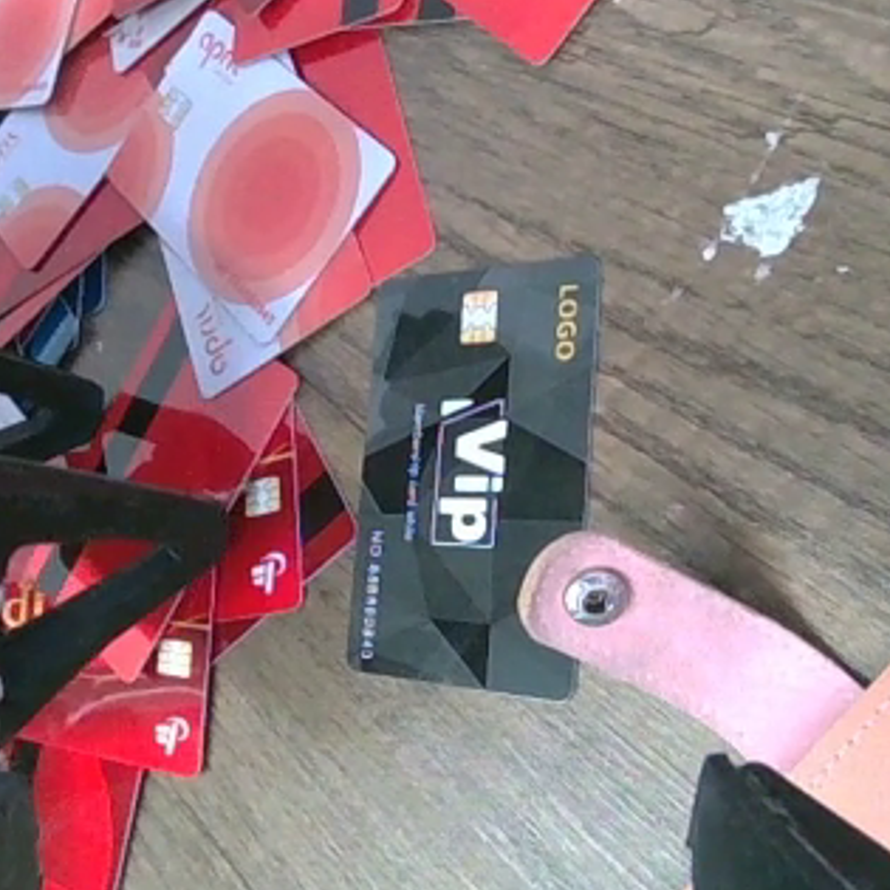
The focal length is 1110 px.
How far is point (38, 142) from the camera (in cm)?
32.9
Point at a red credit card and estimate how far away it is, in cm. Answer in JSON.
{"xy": [258, 572], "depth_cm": 25.5}
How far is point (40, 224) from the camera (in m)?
0.320
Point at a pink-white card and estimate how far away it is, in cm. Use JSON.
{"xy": [241, 165], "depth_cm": 27.8}
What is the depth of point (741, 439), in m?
0.191
